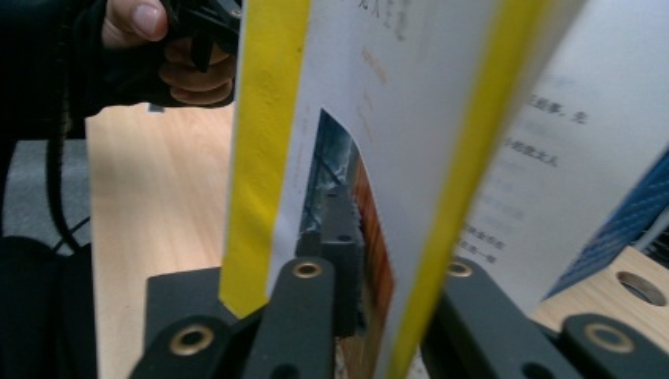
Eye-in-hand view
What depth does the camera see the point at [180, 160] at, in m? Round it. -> 0.41 m
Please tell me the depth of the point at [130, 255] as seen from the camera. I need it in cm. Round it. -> 28 cm
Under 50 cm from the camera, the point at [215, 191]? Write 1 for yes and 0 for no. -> 1
